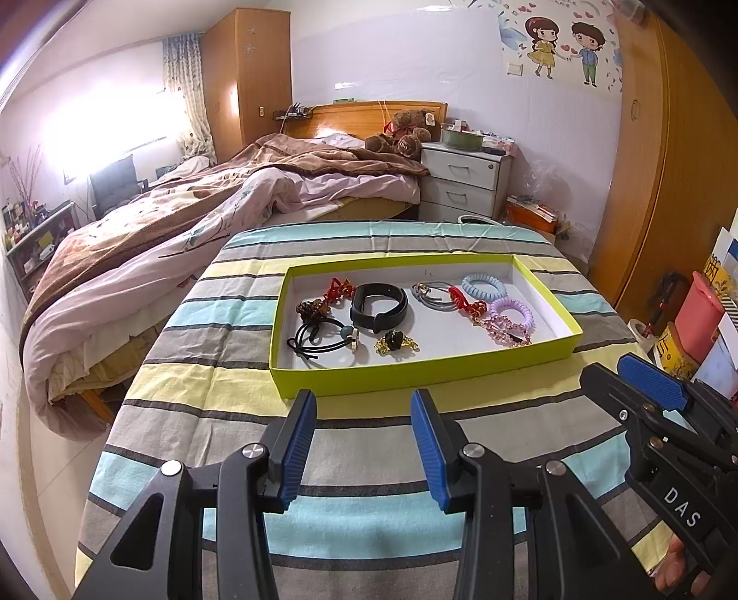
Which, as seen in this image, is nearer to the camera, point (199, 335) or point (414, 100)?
point (199, 335)

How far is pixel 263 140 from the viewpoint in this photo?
180.6 cm

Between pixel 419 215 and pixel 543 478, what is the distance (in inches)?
58.57

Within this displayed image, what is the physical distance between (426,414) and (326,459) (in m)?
0.107

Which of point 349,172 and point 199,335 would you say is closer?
point 199,335

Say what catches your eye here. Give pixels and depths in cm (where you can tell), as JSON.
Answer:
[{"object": "wooden wardrobe", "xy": [669, 185]}, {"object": "lime-green tray", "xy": [415, 374], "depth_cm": 20.4}, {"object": "striped cloth", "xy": [369, 462], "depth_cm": 17.2}, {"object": "gold-and-black brooch", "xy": [395, 342], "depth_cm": 23.9}, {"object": "black wristband", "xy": [379, 307]}, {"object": "bed", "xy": [208, 208]}]

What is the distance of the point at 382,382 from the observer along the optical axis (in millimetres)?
207

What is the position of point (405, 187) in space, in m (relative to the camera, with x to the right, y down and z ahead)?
(0.177, -0.607, 1.158)

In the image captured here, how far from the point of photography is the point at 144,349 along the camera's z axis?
21.16 inches

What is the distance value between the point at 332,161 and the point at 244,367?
1.154 metres

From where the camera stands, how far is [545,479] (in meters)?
0.060

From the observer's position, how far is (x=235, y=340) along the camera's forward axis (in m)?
0.253

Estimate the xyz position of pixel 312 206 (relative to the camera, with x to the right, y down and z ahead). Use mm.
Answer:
(-185, -404, 916)

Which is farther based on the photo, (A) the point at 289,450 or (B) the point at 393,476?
(B) the point at 393,476

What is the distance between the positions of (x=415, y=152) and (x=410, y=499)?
4.633 feet

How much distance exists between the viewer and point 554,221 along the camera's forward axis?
1.207 metres

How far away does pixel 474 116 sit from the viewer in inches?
50.39

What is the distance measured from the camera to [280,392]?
0.669 ft
